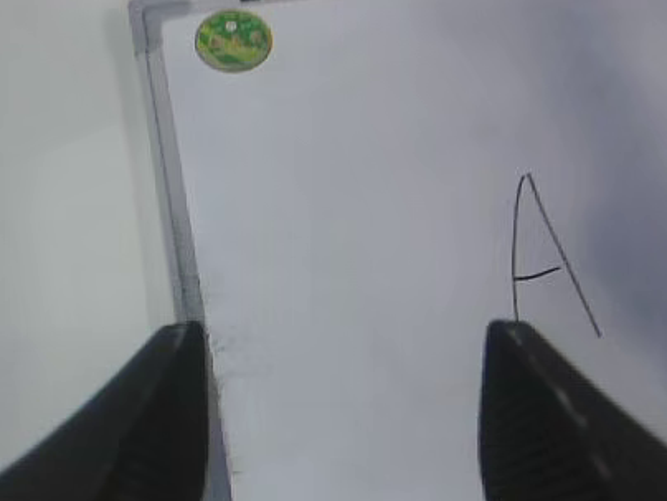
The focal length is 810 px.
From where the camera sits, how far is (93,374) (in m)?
0.47

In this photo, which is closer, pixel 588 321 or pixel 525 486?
pixel 525 486

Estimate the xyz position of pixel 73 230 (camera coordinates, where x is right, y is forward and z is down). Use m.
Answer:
(-0.159, 0.500, -0.012)

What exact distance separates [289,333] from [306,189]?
9.3 cm

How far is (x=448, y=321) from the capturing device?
492 millimetres

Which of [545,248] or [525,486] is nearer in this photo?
[525,486]

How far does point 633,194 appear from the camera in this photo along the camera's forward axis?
0.53m

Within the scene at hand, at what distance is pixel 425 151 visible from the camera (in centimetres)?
53.2

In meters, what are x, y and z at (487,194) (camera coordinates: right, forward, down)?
(0.100, 0.523, -0.036)

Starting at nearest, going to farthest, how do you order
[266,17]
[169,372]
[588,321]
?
[169,372] < [588,321] < [266,17]

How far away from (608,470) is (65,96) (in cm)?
51.0

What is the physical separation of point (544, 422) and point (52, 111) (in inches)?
19.45

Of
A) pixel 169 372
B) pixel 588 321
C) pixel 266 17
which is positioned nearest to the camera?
pixel 169 372

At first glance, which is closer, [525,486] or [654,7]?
[525,486]

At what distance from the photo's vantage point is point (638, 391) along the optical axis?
1.592 ft

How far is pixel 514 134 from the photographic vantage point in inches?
21.26

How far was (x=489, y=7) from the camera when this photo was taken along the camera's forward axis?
57.6 centimetres

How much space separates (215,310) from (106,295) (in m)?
0.07

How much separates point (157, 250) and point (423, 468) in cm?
20.0

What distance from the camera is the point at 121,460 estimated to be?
83 millimetres

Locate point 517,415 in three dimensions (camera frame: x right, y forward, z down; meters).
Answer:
(0.023, 0.103, 0.020)

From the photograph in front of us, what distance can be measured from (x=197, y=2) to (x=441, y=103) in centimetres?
18.6

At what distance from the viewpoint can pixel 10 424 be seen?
0.46 meters
